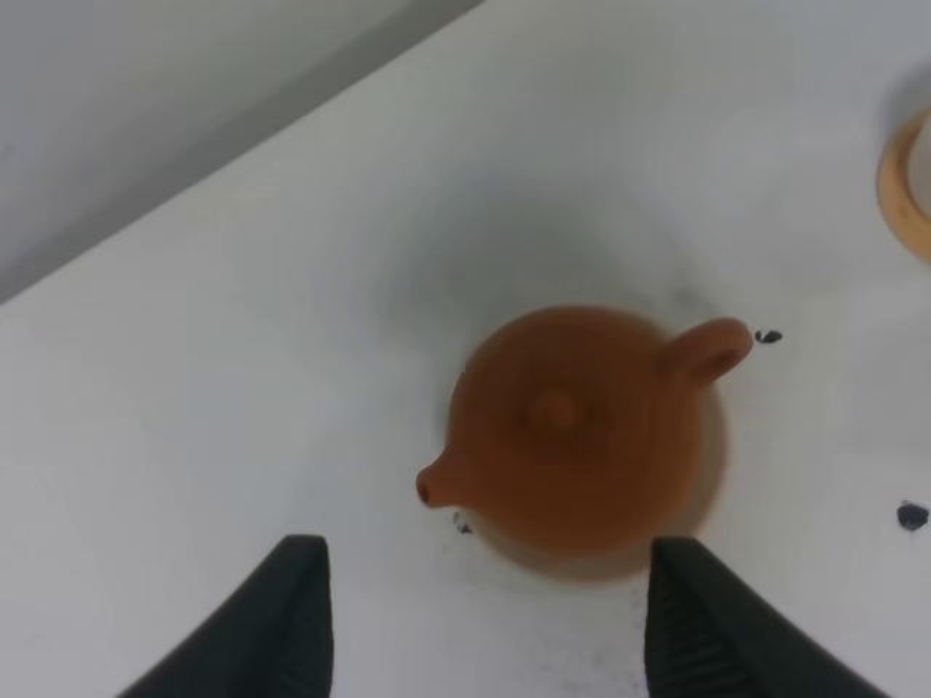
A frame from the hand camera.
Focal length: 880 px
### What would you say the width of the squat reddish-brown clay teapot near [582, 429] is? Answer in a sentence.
Measured across, the squat reddish-brown clay teapot near [582, 429] comes to 4.1 inches.

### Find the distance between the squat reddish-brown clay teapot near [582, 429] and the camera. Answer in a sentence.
In this image, the depth of the squat reddish-brown clay teapot near [582, 429] is roughly 14.0 inches.

